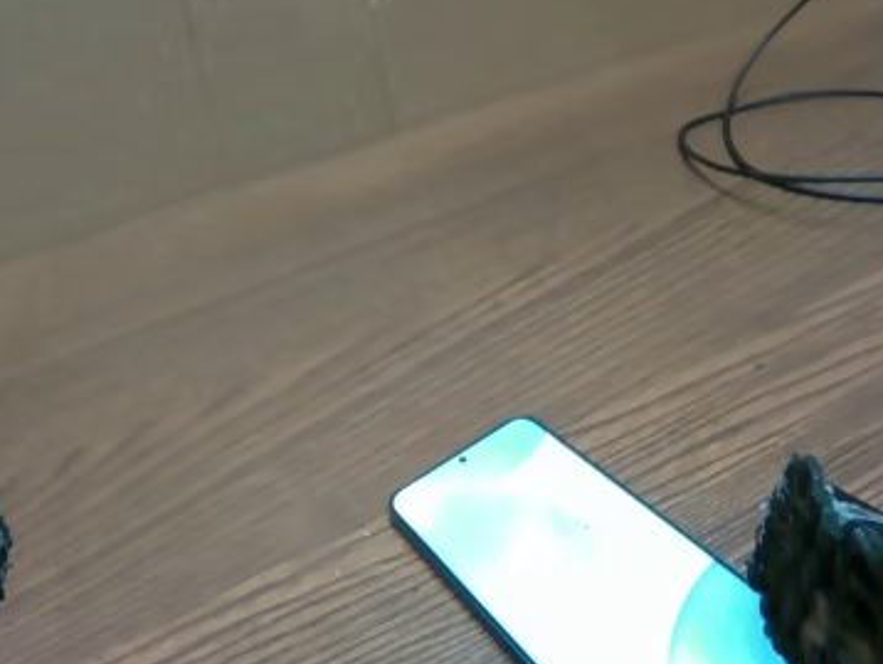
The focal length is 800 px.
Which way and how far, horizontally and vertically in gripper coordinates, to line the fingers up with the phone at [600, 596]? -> Right 6.9 cm / down 15.4 cm.
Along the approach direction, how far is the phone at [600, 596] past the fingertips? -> 11.5 cm.
